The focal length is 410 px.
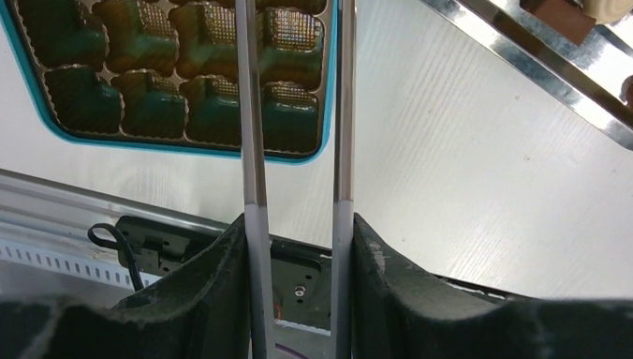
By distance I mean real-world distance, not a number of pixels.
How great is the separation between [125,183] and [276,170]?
140mm

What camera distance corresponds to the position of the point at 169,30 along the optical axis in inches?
8.86

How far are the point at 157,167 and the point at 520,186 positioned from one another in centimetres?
29.6

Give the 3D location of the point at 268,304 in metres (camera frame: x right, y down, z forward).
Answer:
(-0.014, 0.036, 0.118)

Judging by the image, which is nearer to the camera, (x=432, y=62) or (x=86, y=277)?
(x=432, y=62)

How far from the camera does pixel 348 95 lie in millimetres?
119

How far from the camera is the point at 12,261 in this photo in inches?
17.29

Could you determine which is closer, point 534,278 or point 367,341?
point 367,341

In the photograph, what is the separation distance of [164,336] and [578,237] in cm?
38.2

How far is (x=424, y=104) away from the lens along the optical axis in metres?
0.284

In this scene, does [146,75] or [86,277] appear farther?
[86,277]

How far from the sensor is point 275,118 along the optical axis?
26.1 centimetres

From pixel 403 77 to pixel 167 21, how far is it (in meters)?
0.152

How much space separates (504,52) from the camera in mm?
247

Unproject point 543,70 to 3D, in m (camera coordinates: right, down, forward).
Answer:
(0.141, -0.067, 0.251)

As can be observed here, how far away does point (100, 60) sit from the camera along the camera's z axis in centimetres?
23.5

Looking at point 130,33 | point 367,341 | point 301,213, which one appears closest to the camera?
point 367,341

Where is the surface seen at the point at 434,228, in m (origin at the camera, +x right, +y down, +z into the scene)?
(0.101, 0.042, 0.354)

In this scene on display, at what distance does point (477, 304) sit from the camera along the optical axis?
0.235 feet

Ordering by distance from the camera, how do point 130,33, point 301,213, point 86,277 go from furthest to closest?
point 86,277, point 301,213, point 130,33

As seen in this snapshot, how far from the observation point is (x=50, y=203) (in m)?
0.377

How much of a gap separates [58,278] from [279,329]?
25.7 centimetres

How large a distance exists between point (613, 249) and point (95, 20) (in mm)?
427
